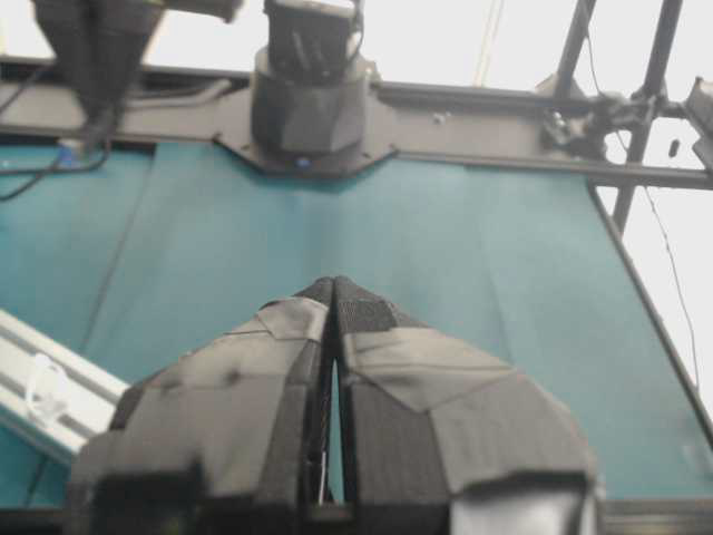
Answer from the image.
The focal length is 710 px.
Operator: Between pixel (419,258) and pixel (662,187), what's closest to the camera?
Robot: pixel (419,258)
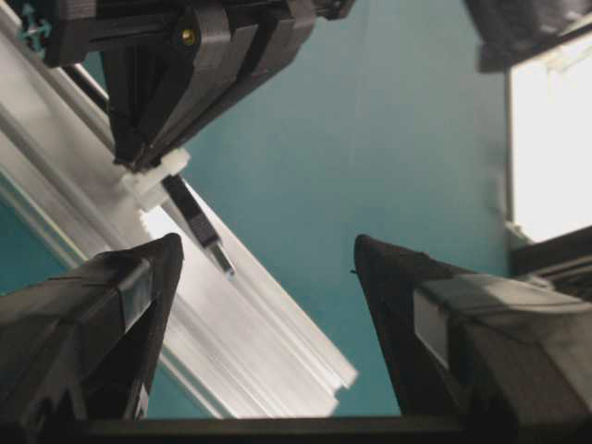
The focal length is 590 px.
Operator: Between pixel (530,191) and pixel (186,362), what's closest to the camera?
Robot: pixel (186,362)
